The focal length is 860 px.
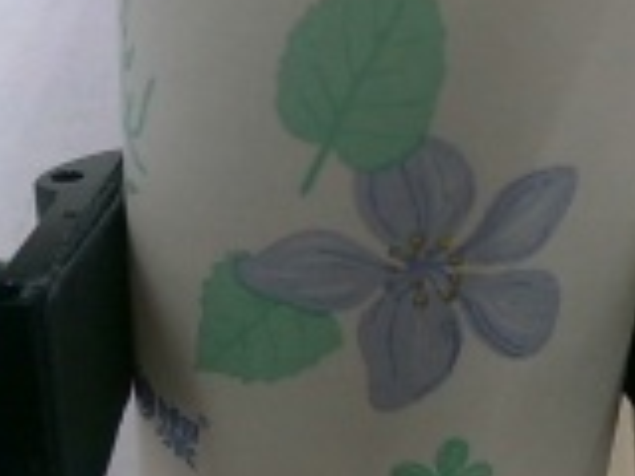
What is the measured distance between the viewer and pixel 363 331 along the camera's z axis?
7.4 centimetres

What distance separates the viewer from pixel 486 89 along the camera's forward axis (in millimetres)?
67

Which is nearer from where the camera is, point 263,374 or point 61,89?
point 263,374

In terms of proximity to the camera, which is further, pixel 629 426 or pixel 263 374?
pixel 629 426

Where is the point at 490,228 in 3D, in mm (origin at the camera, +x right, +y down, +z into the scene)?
(14, -1, 72)

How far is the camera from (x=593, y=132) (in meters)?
0.071

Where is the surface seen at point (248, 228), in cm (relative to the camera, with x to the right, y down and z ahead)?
(-0.6, -0.1, 7.3)

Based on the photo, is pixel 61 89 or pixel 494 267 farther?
pixel 61 89

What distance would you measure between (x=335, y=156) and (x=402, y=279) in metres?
0.012

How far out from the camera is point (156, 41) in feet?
0.236

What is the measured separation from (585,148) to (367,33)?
21 millimetres

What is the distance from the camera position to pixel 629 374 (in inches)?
3.72

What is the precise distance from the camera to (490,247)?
2.85 inches

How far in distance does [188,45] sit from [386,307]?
0.090 ft

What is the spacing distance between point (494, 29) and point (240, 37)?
2.0 centimetres

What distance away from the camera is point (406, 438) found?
0.078 meters

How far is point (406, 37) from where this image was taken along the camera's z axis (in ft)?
0.213

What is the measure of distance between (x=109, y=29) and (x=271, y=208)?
0.203 m

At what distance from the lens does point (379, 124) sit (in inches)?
2.67

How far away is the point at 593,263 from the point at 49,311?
0.155ft

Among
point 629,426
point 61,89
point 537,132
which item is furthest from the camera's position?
point 61,89

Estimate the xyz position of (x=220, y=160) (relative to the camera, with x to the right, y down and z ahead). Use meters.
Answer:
(-0.008, -0.007, 0.072)

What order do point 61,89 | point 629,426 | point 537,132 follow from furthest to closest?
point 61,89 > point 629,426 > point 537,132
